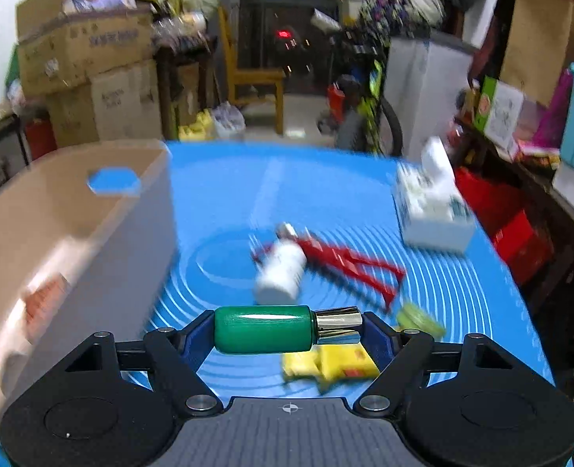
1. For this photo, is the basket at pixel [56, 225] or the white bottle at pixel [281, 268] closer to the camera?
white bottle
2. Report the depth value at the spot at [376, 120]. (Unit: mm) Roughly is fine. Number only.
940
3. Distance from camera: which is greater, the blue mat at pixel [331, 193] or the spot at [279, 106]?
spot at [279, 106]
4. Find the distance between the spot at [181, 246] and the camera. (Unit: mm) Roughly is fine. Number only.
335
5. How much distance separates the camera from the spot at [506, 112]? (Unit: mm) Roughly is fine. Number only.
724
